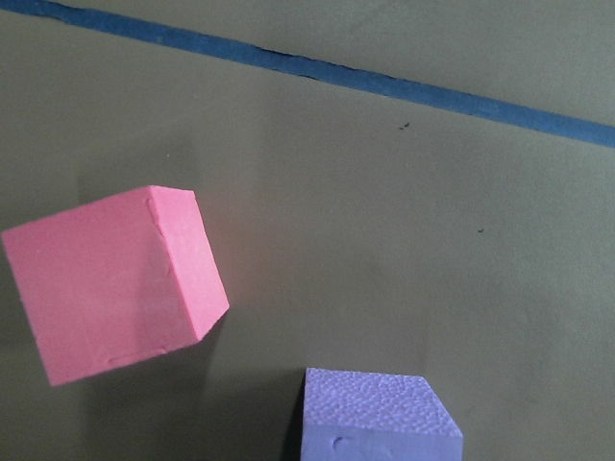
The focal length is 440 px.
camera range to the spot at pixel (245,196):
0.22 m
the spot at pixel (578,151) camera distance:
0.22 m
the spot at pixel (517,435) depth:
0.23 m
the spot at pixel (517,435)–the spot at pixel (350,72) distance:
0.20 m
